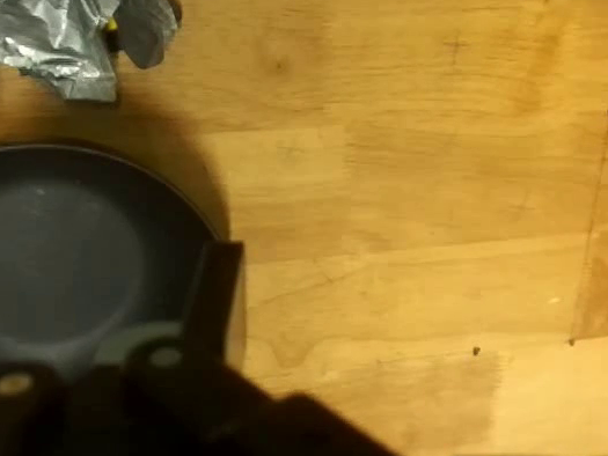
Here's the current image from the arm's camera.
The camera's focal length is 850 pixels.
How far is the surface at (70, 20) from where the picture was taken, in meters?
around 0.338 m
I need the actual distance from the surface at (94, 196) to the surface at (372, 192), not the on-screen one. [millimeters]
around 145 mm
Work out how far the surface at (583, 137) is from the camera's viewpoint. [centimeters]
around 47.0 cm
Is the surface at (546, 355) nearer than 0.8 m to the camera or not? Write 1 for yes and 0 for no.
1
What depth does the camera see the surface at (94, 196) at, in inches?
around 16.3 in
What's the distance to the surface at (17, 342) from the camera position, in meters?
around 0.438 m
